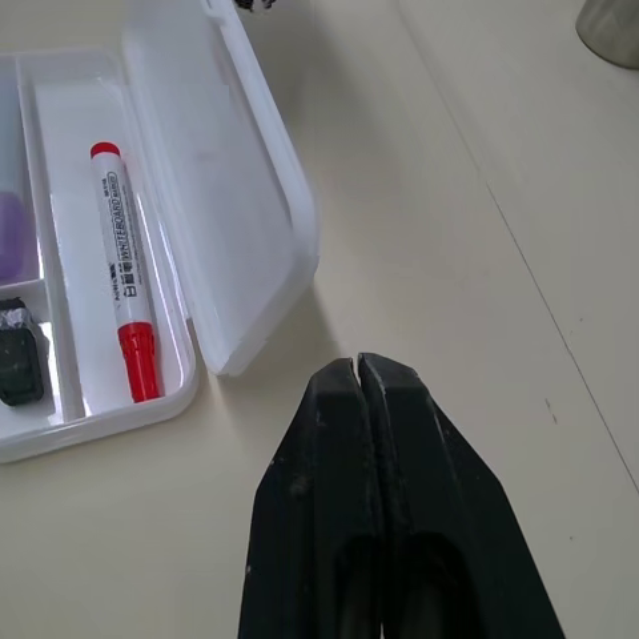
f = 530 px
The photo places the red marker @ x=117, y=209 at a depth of 237 mm.
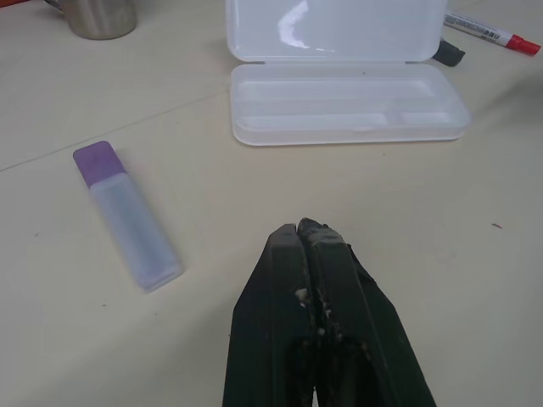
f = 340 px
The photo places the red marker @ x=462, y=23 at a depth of 405 mm.
